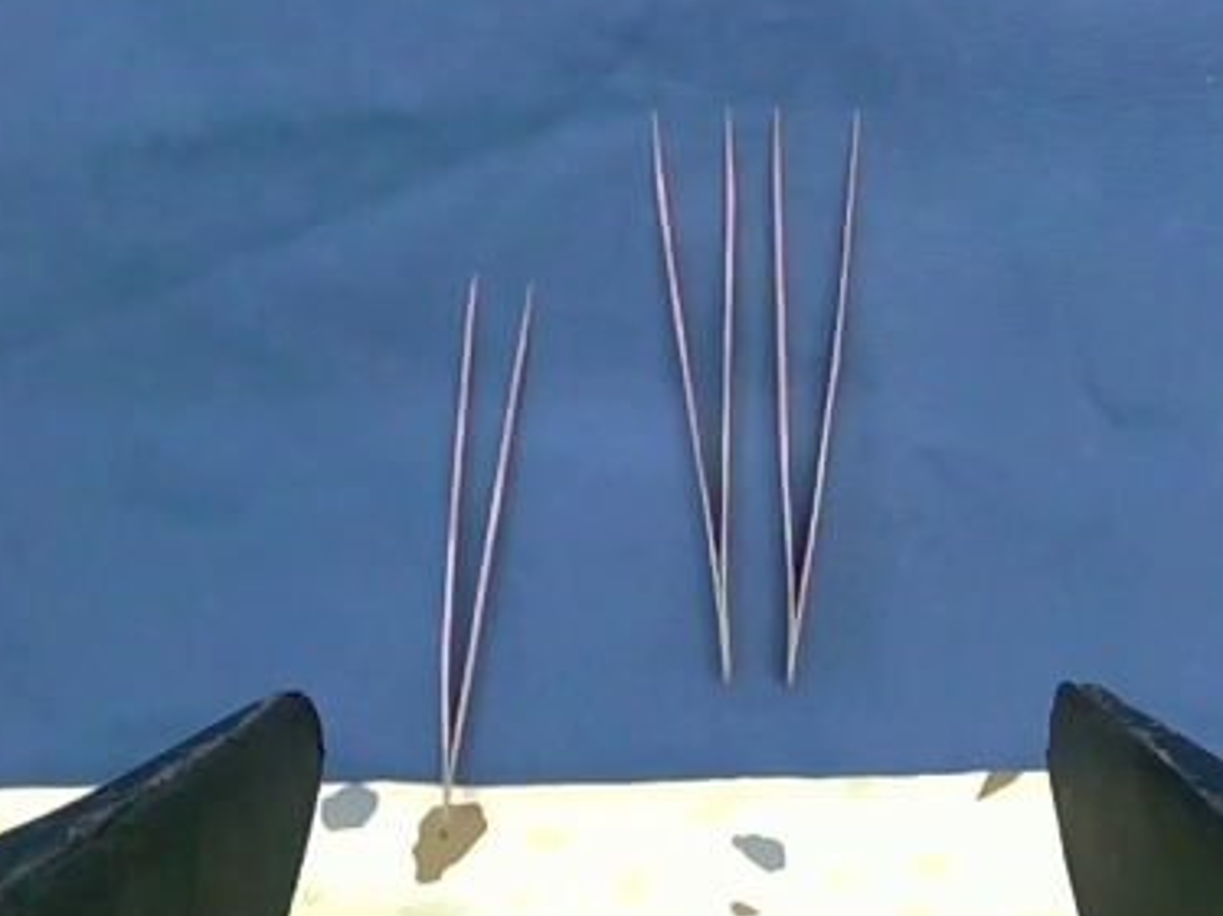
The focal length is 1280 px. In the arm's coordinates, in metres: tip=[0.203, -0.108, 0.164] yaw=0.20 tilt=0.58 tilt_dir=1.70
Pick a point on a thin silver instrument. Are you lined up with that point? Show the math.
Thin silver instrument: at (456, 665)
Spot straight below the gripper: (684, 433)
Gap right in the image ≈ -0.056 m
Gap up in the image ≈ -0.058 m
Image right, in the arm's axes = (cos(yaw), sin(yaw)) = (cos(0.20), sin(0.20)) = (0.980, 0.199)
Image up, in the arm's axes = (-sin(yaw), cos(yaw)) = (-0.199, 0.980)
Move = gap right · image right + gap up · image up = -0.056 · (0.980, 0.199) + (-0.058) · (-0.199, 0.980) = (-0.043, -0.068) m
Goal = tip + move = (0.203, -0.108) + (-0.043, -0.068) = (0.160, -0.176) m
Length of the move = √((-0.043)² + (-0.068)²) = 0.080 m
Lined up (within 0.02 m)? 0.080 ≥ 0.02, so no
